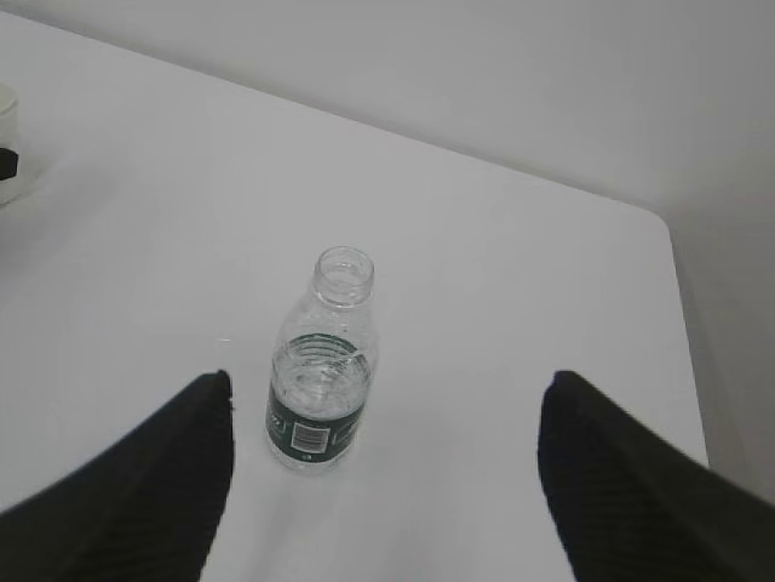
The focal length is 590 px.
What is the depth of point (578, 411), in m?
0.102
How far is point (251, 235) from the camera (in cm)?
53.0
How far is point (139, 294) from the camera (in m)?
0.463
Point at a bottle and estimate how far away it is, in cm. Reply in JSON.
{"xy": [321, 365], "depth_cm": 31.6}
